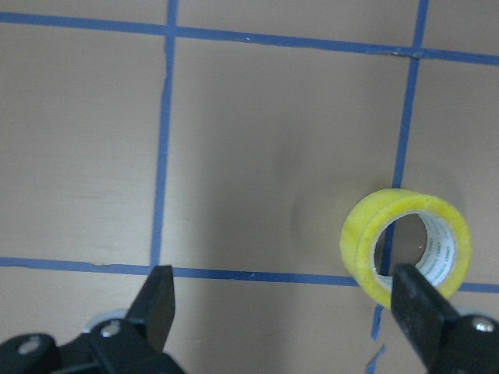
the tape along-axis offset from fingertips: 181 millimetres
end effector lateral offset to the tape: right: 164 millimetres
